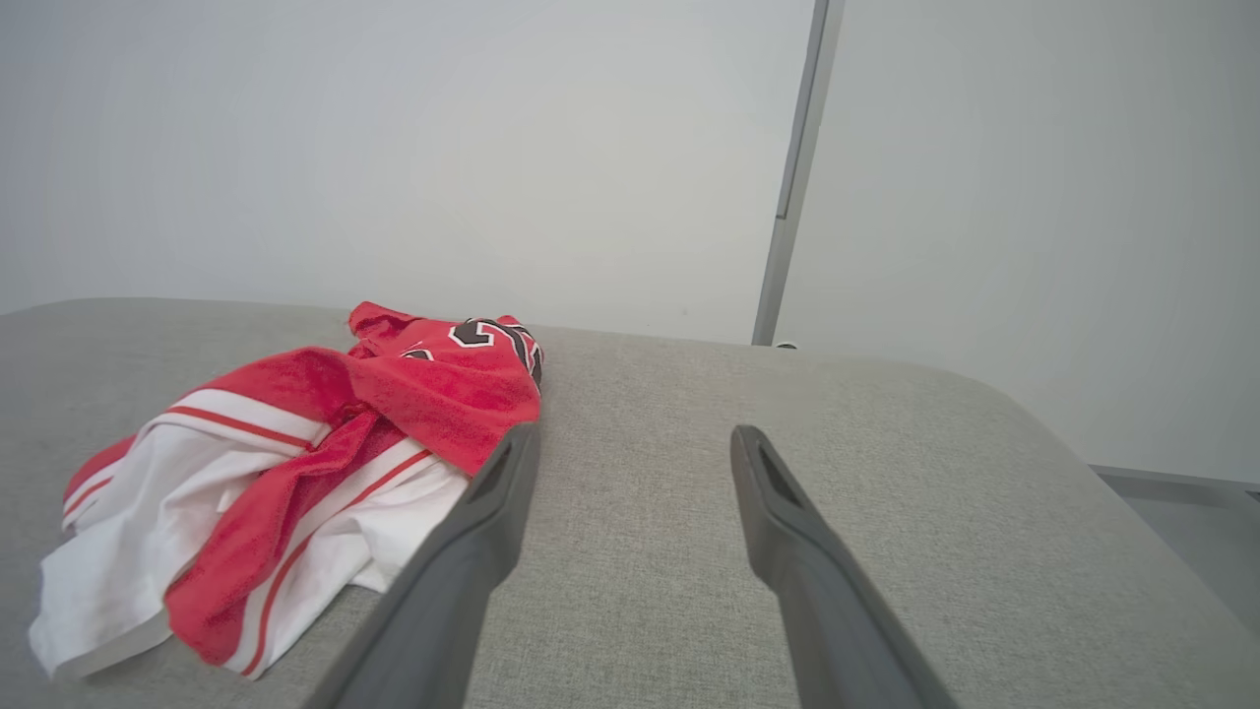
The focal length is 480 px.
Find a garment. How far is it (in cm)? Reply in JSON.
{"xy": [294, 442], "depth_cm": 21.4}
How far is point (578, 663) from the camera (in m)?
0.20
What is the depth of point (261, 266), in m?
0.73
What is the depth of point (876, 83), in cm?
56.7
